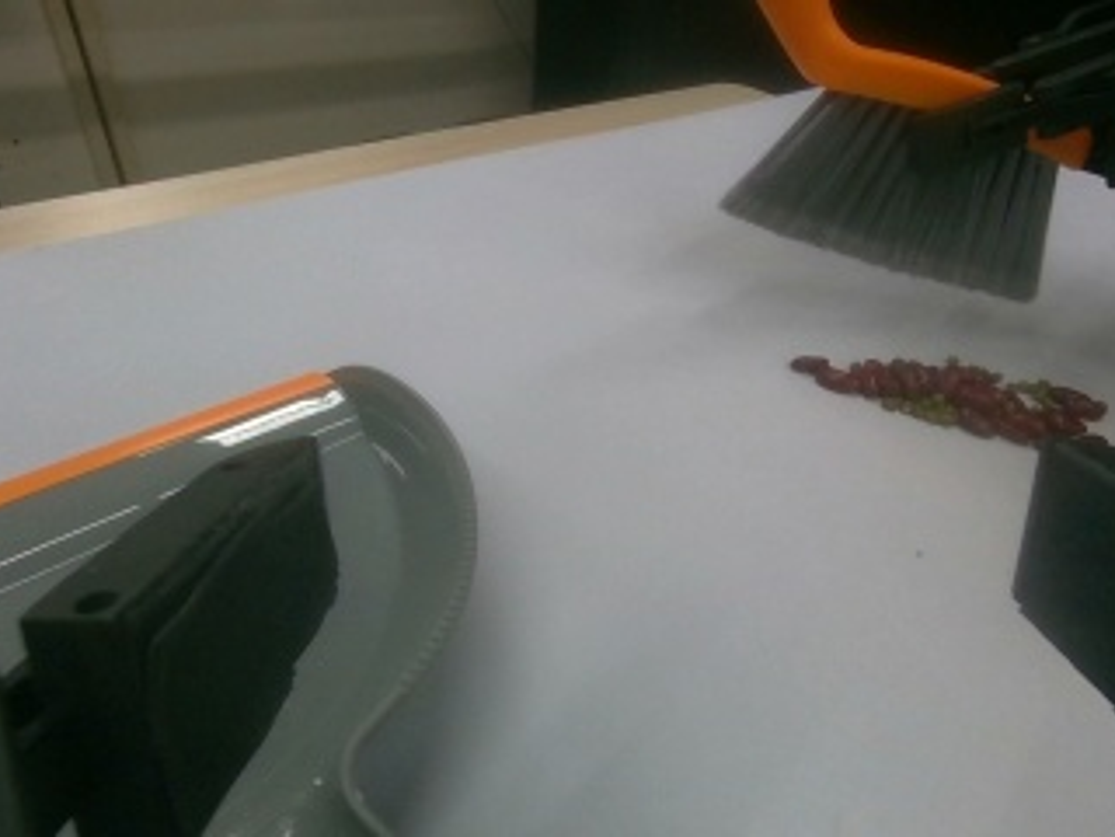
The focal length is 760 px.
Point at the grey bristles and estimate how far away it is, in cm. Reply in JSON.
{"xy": [904, 200], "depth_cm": 30.2}
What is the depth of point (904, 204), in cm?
30.2
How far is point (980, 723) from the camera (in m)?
0.187
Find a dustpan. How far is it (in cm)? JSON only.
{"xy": [67, 507], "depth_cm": 20.6}
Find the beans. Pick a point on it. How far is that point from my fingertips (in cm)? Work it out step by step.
Where the fingertips would meet: at (660, 469), depth ≈ 11.4 cm
Beans: at (956, 385), depth ≈ 30.4 cm
Ahead = object depth - fingertip depth = 30.4 - 11.4 = 19.0 cm
Right of the fingertips ≈ 13.5 cm
Down from the fingertips ≈ -2.1 cm
Distance = √(ahead² + right² + down²) = √(19.0² + 13.5² + (-2.1)²) = 23.4 cm
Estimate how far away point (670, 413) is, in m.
0.273
